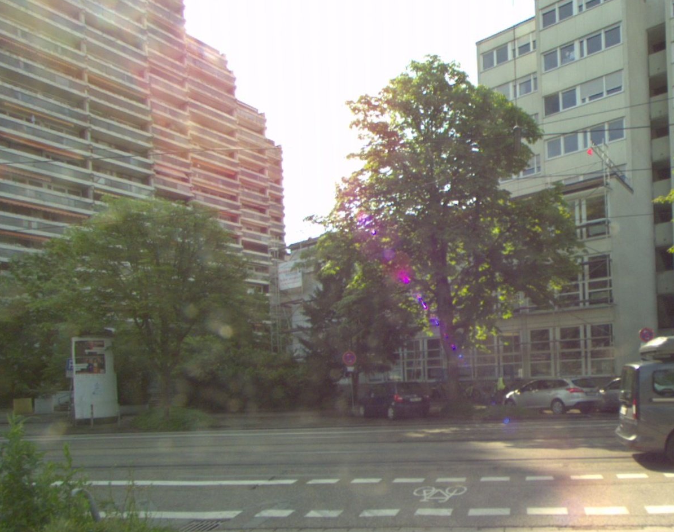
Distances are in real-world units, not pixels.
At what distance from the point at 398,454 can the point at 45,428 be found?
21051mm

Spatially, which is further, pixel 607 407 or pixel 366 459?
pixel 366 459

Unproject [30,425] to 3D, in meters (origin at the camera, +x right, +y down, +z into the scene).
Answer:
(-14.29, 8.00, 28.71)

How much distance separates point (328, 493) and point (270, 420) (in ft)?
55.3

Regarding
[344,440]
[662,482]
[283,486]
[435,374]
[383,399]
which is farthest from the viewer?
[435,374]

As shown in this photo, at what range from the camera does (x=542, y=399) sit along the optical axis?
17.3 m

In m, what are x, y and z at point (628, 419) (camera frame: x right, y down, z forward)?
(4.10, 2.08, 6.35)

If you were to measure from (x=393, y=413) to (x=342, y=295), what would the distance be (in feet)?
25.5

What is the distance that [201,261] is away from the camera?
84.2 ft

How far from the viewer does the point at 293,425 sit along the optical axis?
67.7 ft

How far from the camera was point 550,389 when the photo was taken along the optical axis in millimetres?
17221

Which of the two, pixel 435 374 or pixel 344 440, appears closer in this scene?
pixel 344 440

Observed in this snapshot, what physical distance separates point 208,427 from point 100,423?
22.6 ft

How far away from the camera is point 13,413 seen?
37413 millimetres

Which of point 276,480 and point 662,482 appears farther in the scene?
point 276,480

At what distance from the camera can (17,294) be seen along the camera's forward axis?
142 feet

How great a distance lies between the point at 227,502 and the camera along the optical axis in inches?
320

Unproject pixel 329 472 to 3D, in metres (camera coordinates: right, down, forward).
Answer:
(-0.16, 3.84, 9.53)

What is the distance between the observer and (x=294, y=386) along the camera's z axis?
27.5 metres

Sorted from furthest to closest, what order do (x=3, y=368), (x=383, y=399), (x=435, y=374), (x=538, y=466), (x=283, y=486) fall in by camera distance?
(x=3, y=368) > (x=435, y=374) > (x=383, y=399) > (x=283, y=486) > (x=538, y=466)

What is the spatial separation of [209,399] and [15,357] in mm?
25704

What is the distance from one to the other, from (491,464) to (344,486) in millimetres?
2538

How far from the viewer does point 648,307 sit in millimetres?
26671
